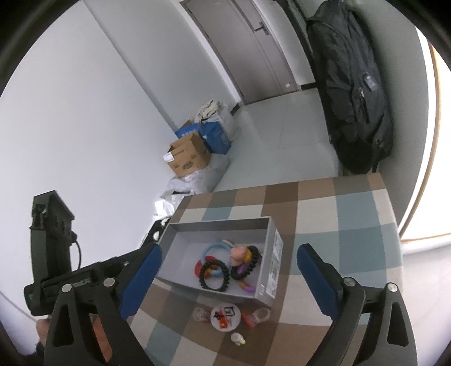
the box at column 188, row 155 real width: 29.0 cm
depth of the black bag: 22.7 cm
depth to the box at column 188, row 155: 111.7 cm
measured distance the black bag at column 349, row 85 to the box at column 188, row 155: 102.6 cm
